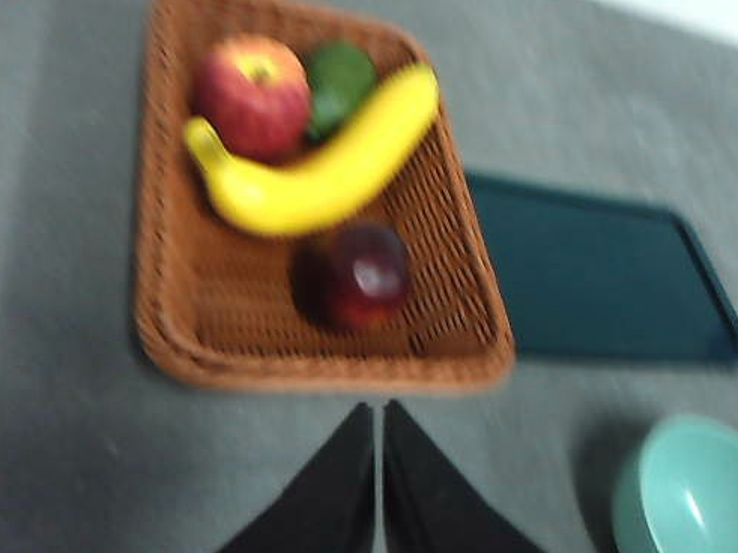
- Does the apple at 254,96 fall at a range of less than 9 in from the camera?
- no
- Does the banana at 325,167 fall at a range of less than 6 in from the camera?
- no
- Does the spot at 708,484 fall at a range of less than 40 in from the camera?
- yes
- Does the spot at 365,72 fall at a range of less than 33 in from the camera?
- yes
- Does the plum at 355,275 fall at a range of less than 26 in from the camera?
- yes
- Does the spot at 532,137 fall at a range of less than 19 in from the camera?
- no
